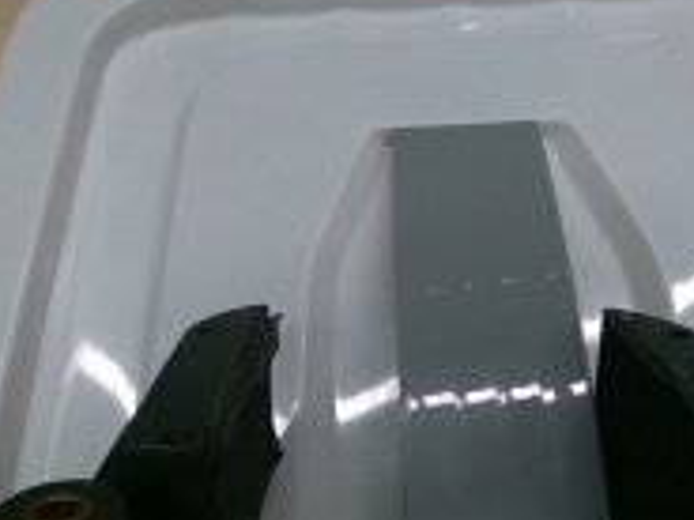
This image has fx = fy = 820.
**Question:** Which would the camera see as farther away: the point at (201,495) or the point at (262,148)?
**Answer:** Looks like the point at (262,148).

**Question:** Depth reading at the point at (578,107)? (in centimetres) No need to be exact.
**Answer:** About 15 centimeters.

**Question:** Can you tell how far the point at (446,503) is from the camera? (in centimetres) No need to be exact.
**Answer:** Close to 9 centimeters.

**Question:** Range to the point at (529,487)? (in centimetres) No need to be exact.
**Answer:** The point at (529,487) sits about 9 centimeters away.

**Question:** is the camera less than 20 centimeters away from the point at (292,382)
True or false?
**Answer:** true

